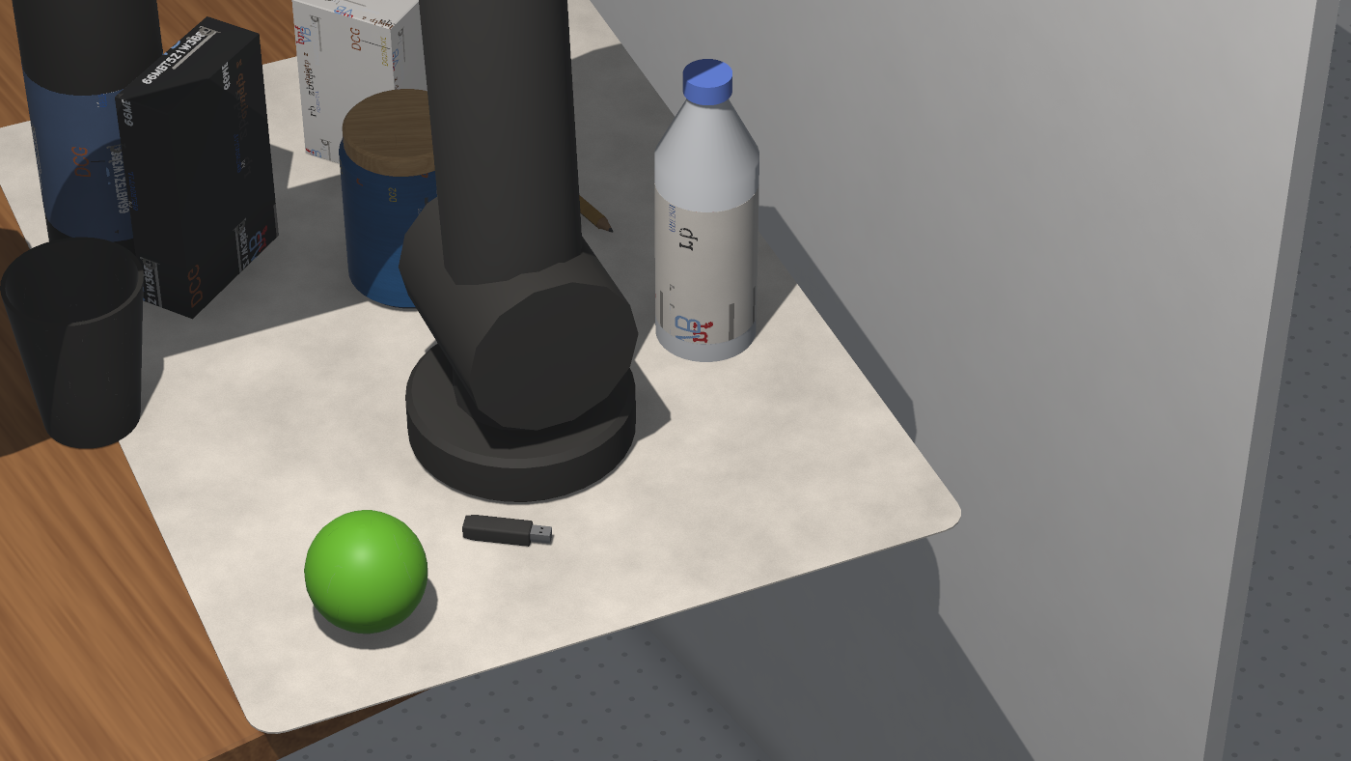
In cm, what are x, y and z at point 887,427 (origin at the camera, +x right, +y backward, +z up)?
(13.1, -207.1, -2.9)

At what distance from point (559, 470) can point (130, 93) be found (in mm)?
356

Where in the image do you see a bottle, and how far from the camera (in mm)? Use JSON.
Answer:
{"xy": [706, 222], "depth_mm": 2046}

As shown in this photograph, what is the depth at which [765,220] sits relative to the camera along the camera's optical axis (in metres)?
2.75

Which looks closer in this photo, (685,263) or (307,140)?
(685,263)

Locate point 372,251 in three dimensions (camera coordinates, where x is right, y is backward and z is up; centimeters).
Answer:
(-19.3, -212.9, 8.2)

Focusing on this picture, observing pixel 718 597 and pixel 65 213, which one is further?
pixel 65 213

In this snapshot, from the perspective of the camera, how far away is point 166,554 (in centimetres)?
198.6

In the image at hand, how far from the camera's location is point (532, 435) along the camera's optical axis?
6.605 feet

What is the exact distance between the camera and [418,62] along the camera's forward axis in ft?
7.31

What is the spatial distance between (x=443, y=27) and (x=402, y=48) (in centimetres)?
37.3

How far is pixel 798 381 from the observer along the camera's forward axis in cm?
210.4

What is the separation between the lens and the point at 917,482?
80.04 inches

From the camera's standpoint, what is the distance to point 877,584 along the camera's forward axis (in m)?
2.82

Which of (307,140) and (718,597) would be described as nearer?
(718,597)

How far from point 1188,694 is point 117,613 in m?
0.88

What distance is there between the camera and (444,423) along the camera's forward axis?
2.02 metres

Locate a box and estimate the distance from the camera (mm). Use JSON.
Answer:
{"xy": [198, 165], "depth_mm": 2096}

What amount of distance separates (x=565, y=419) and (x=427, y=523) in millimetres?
104
